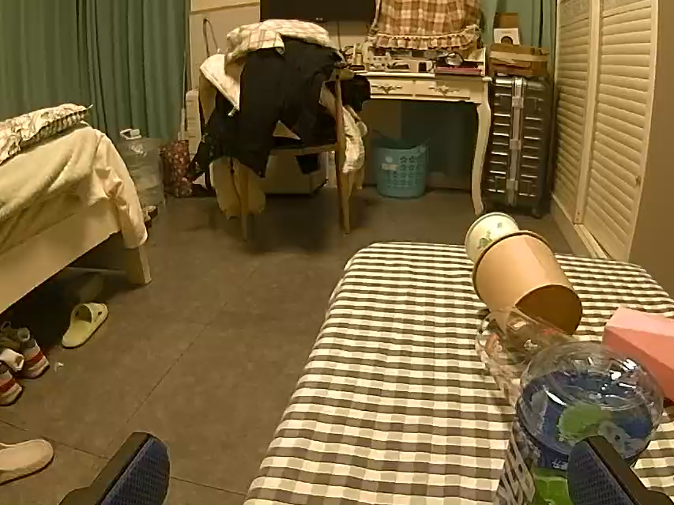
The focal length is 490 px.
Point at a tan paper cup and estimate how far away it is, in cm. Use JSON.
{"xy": [519, 274], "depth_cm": 41.1}
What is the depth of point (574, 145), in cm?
206.4
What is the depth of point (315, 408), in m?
0.35
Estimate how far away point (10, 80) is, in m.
2.24
